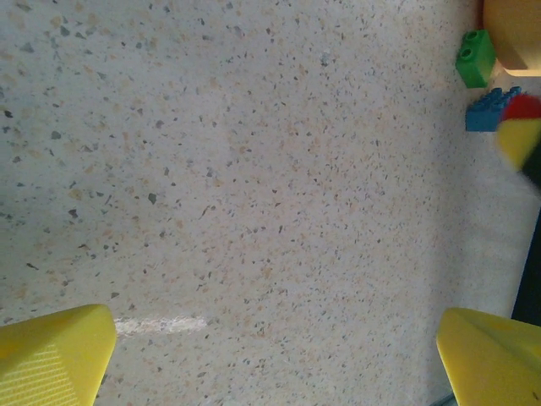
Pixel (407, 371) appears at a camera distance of 33.1 cm.
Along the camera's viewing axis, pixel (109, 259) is 12.3 cm out.
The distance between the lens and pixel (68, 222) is 11.2 cm.
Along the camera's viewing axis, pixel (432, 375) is 38.3 cm out.
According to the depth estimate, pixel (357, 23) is 18.8 cm from the camera.
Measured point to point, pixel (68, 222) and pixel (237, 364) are 11.5 cm apart.
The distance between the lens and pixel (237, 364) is 17.6 cm.
